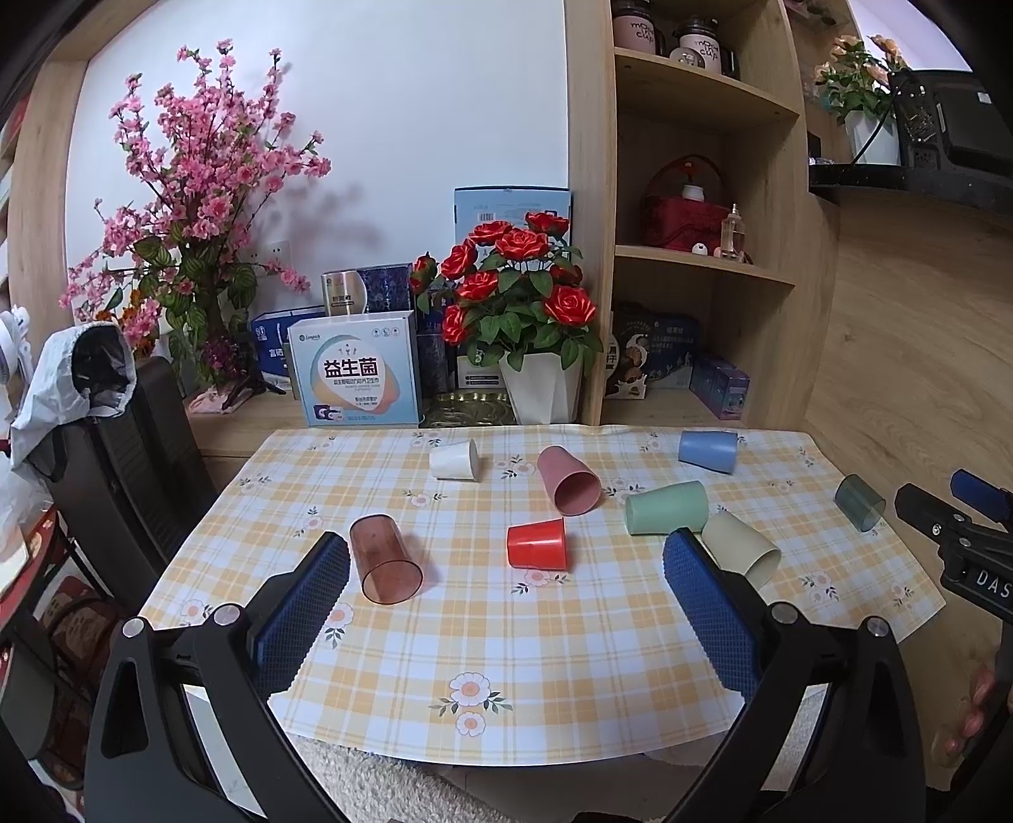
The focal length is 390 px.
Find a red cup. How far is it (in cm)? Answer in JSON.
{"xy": [532, 544], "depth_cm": 42.6}
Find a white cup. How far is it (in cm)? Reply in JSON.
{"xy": [455, 461], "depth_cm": 58.2}
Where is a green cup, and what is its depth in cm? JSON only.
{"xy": [663, 509], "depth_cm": 46.8}
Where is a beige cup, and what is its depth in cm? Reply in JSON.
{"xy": [736, 547], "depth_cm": 39.2}
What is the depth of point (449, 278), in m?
0.616
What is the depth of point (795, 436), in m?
0.707
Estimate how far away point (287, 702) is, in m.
0.265
